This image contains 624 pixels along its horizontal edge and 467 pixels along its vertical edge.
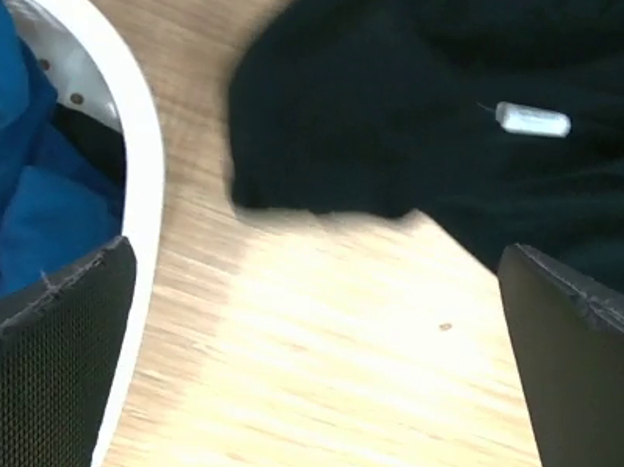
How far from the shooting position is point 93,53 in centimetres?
19.6

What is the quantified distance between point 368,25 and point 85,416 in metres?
0.215

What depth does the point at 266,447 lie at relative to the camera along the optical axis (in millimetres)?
331

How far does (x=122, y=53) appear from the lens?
19.7 cm

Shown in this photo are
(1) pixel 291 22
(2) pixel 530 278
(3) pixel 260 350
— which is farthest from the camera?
(3) pixel 260 350

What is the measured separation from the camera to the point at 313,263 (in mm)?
308

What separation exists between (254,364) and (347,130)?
0.420 ft

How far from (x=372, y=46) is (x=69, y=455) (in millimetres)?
220

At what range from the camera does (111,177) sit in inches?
10.19

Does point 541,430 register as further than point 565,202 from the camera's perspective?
No

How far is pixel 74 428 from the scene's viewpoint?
0.119m

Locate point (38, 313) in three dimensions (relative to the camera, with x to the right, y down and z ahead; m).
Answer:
(-0.045, 0.013, 0.104)

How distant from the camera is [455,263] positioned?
0.312m

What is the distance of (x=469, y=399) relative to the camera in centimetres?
33.2

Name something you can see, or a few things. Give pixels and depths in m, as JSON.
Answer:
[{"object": "white oval basket", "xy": [135, 175], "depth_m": 0.206}]

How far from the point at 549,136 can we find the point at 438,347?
12.2cm

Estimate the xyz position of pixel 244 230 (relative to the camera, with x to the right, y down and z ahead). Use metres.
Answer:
(-0.032, -0.002, 0.302)

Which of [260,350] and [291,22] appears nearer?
[291,22]
